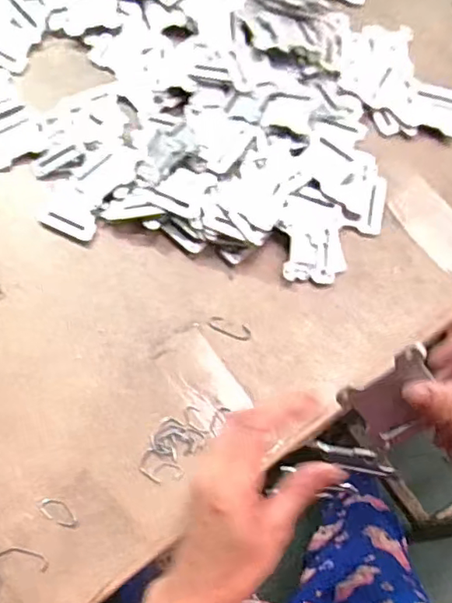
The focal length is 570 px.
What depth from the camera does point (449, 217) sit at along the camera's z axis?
0.554m

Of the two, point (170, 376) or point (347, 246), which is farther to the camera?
point (347, 246)

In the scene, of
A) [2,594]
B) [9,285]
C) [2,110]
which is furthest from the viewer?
[2,110]

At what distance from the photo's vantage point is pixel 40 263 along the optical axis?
0.512m

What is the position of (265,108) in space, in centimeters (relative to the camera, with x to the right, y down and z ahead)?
(3.2, -15.4, 54.3)

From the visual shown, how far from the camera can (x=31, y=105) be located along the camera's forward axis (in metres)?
0.566

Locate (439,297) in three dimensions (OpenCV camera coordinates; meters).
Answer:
(0.183, 0.004, 0.516)

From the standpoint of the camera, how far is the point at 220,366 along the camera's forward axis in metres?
0.479

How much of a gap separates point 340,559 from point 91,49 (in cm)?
63.3

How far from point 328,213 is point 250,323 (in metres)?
0.116

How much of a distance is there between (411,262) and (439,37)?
8.76 inches

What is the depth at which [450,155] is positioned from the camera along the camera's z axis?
57.5cm

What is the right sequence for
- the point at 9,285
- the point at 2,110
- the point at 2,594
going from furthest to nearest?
1. the point at 2,110
2. the point at 9,285
3. the point at 2,594

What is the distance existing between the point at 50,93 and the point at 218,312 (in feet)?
0.853

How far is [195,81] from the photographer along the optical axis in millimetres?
568

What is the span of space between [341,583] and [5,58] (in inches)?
26.35

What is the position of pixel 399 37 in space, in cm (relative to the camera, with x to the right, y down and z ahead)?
(15.8, -23.0, 61.3)

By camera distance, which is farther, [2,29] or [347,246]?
[2,29]

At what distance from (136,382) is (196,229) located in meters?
0.139

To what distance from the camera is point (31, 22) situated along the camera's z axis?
603mm

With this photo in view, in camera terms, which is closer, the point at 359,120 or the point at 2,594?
the point at 2,594

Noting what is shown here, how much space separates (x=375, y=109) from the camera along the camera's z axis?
57.5 cm

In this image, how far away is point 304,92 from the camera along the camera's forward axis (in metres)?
0.557
